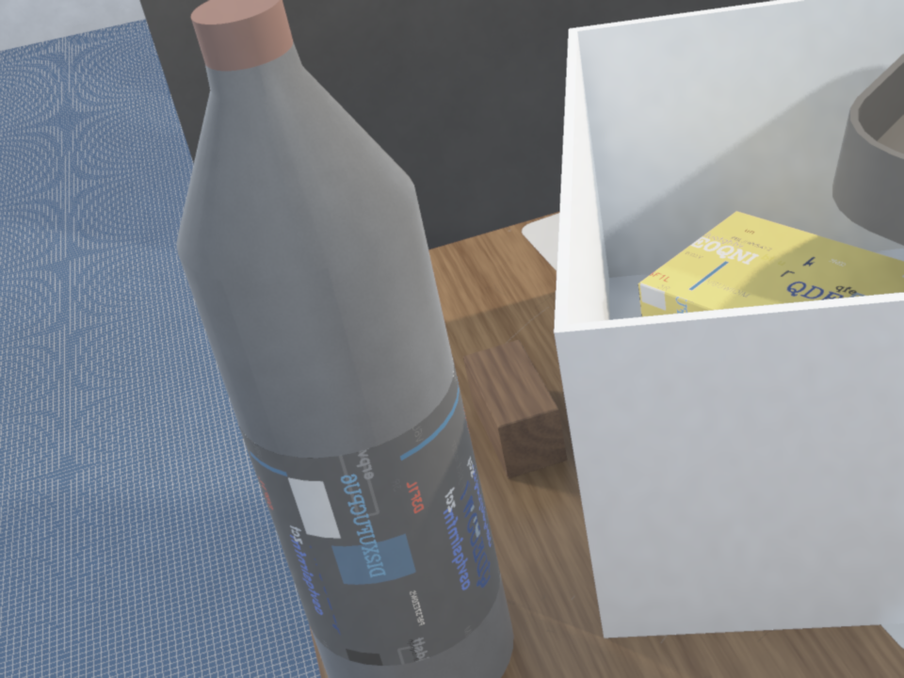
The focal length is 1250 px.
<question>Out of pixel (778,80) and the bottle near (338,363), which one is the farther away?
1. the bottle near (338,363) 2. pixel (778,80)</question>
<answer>2</answer>
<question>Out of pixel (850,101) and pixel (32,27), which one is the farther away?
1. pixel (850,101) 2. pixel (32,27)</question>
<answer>2</answer>
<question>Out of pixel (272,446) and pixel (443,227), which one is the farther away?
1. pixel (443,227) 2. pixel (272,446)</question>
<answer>1</answer>
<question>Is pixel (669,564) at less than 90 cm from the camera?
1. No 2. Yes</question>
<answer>2</answer>
